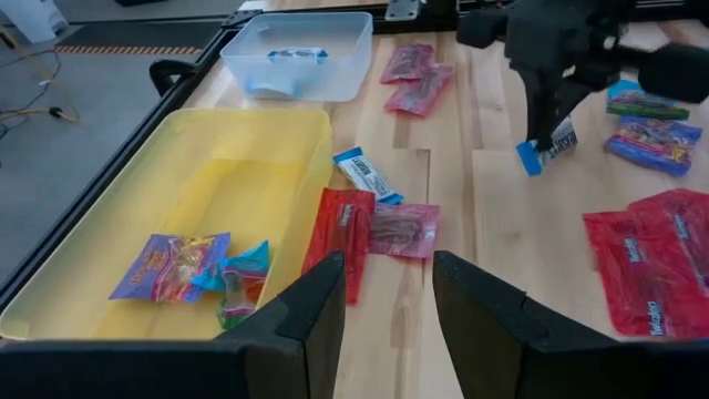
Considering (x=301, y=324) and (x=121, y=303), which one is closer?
(x=301, y=324)

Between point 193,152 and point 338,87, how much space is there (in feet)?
0.642

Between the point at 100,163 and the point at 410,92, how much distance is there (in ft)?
6.500

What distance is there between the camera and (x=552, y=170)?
354mm

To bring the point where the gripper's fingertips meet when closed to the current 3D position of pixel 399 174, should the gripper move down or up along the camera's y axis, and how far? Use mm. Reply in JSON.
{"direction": "up", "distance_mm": 49}

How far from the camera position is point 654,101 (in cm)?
37.3

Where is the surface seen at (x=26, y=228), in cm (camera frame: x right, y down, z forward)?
(-149.9, 11.7, 160.6)

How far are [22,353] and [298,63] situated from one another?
0.457 m

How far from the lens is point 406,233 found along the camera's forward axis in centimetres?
31.8

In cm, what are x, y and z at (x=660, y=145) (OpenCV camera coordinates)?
(29.2, -5.5, 34.2)

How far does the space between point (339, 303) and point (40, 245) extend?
1.358ft

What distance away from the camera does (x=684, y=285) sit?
25.6 centimetres

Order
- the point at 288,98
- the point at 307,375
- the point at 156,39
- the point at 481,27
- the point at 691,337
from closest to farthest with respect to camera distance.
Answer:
the point at 307,375 < the point at 691,337 < the point at 481,27 < the point at 288,98 < the point at 156,39

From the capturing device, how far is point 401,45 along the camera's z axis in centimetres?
55.0

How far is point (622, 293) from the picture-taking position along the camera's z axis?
0.264m

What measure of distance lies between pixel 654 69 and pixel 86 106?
2.853m

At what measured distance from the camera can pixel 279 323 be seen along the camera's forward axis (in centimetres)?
6.4

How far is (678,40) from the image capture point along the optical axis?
18.70 inches

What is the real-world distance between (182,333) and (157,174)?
0.583 feet

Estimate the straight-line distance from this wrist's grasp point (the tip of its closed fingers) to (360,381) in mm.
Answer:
178

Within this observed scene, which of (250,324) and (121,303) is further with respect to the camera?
(121,303)

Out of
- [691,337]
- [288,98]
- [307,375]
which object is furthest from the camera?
[288,98]

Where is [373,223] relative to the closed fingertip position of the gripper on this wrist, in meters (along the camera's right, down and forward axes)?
(0.005, -0.001, 0.218)

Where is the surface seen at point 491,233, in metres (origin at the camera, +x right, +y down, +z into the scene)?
(0.118, 0.027, 0.317)

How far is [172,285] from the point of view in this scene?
309mm

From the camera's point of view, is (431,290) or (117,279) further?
(117,279)

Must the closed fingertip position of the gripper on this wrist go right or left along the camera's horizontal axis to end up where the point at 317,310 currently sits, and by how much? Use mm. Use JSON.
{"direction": "left", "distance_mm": 18}
